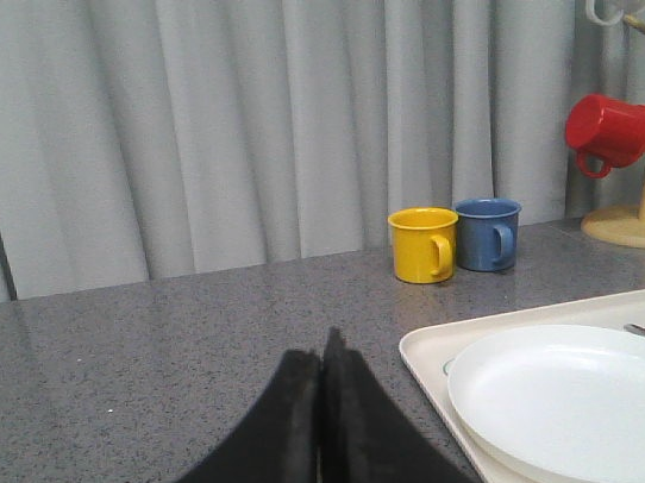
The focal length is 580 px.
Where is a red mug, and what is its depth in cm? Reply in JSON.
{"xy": [611, 130], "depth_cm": 67.4}
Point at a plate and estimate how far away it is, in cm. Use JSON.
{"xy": [592, 411], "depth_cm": 41.3}
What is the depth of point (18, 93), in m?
0.631
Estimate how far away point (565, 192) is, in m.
0.830
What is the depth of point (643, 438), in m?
0.381
